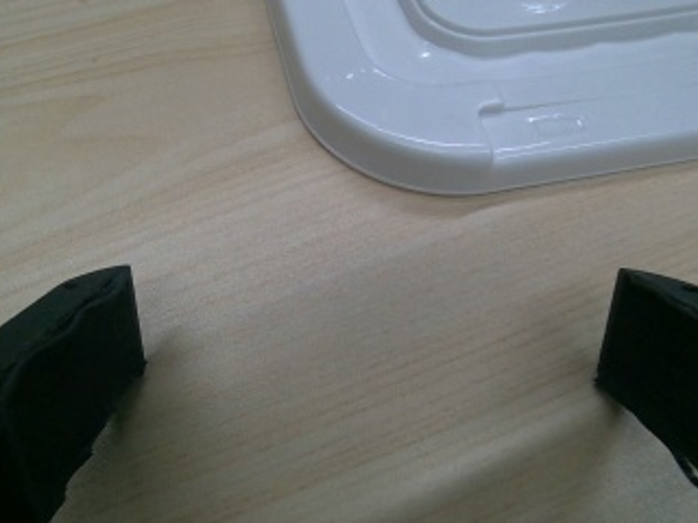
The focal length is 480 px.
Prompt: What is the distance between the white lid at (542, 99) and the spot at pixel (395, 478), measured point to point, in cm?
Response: Best guess: 9.6 cm.

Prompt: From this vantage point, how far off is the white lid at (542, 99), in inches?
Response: Looks like 4.8 in.

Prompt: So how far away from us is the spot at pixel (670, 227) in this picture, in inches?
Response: Roughly 4.6 in from the viewpoint.

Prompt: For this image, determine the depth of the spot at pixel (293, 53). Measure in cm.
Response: Roughly 12.4 cm.

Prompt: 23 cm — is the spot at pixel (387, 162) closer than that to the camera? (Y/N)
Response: Y

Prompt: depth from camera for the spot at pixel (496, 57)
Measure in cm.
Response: The depth is 12.9 cm.

